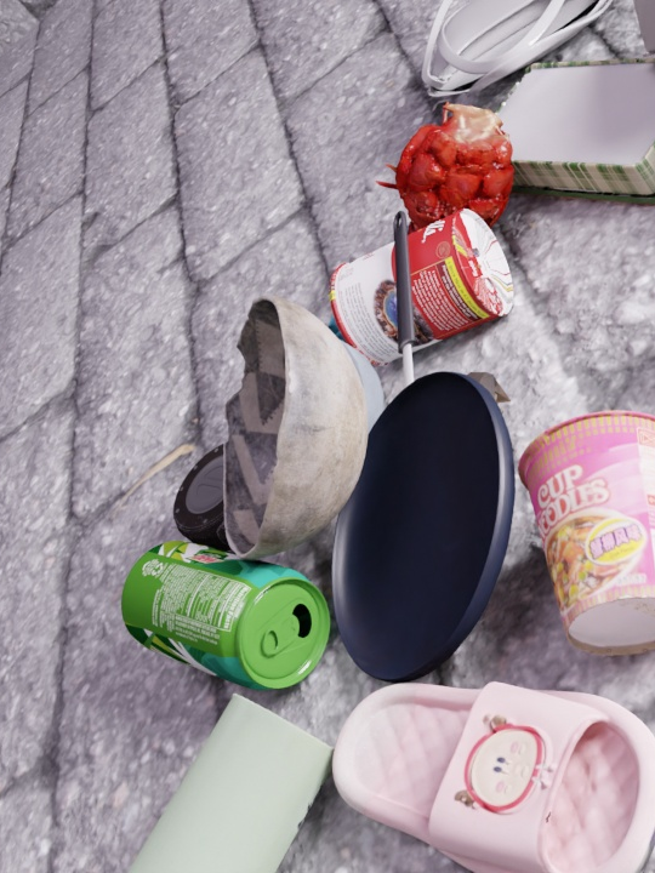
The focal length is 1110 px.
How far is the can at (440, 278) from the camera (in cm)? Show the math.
Edge pixels: (331, 326), (504, 252)
Physical size ≈ 14.6 cm
Size in the image = √((504 - 331)² + (326 - 252)²) = 188 px
Distance = focal length · physical size / size in the image = 1110 · 14.6 / 188 = 86.2 cm
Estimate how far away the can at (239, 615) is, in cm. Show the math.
Edge pixels: (125, 581), (325, 648)
Physical size ≈ 14.7 cm
Size in the image = √((325 - 125)² + (648 - 581)²) = 211 px
Distance = focal length · physical size / size in the image = 1110 · 14.7 / 211 = 77.3 cm
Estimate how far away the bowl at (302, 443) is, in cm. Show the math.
Edge pixels: (293, 302), (243, 558)
Physical size ≈ 17.8 cm
Size in the image = √((293 - 243)² + (558 - 302)²) = 261 px
Distance = focal length · physical size / size in the image = 1110 · 17.8 / 261 = 75.7 cm
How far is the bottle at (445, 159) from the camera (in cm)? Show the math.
Edge pixels: (377, 182), (513, 182)
Physical size ≈ 11.0 cm
Size in the image = 513 - 377 = 136 px
Distance = focal length · physical size / size in the image = 1110 · 11.0 / 136 = 89.8 cm
